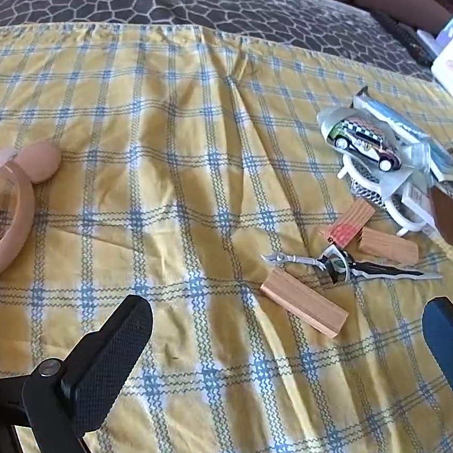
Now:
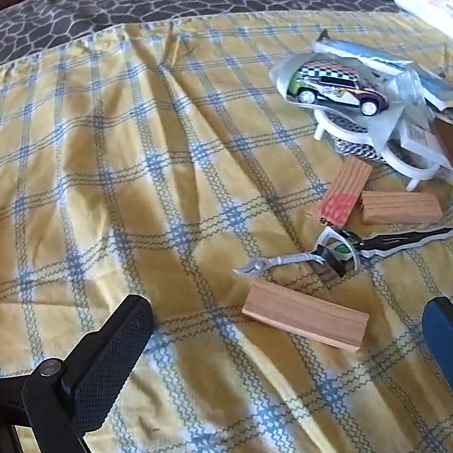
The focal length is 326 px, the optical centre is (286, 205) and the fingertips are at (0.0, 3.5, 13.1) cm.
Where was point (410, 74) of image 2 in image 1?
[424, 146]
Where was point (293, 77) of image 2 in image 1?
[336, 125]
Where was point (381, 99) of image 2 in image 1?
[396, 160]
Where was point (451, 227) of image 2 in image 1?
[423, 272]
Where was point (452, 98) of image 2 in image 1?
[452, 173]
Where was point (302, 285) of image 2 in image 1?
[306, 281]
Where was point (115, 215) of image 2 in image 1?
[179, 190]
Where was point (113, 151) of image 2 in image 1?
[181, 138]
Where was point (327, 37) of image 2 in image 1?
[366, 93]
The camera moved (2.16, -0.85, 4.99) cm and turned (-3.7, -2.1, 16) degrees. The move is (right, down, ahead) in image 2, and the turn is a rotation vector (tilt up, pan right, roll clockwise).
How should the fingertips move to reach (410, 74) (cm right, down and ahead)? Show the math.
In image 1: (424, 146)
Lens distortion: too large to triangulate
Estimated depth ≈ 20.2 cm
Right of the camera ≈ 8.6 cm
Down from the camera ≈ -9.1 cm
Offset = (right, down, depth) - fingertips = (8.6, -9.1, 20.2) - (0.0, 3.5, 13.1) = (8.6, -12.6, 7.1) cm
Would closing now pinch that exact spot? no
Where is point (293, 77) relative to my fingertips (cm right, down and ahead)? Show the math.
In image 1: (336, 125)
Lens distortion: small
Without the rotation = (336, 125) rotated by (3.7, 2.1, -16) degrees = (322, 89)
Shift in x = 322 - 293 = 29 px
Pixels from centre = 322 - 286 = 36 px
Depth = (focal length * move right - pixels from centre * move ahead) / shift = (326 * 2.16 - 36 * 4.99) / 29 = (704.16 - 179.64) / 29 = 524.52 / 29 = 18.1 cm
Right of the camera ≈ 0.4 cm
Down from the camera ≈ -7.6 cm
Offset = (right, down, depth) - fingertips = (0.4, -7.6, 18.1) - (0.0, 3.5, 13.1) = (0.4, -11.1, 5.0) cm
Would closing now pinch that exact spot? no
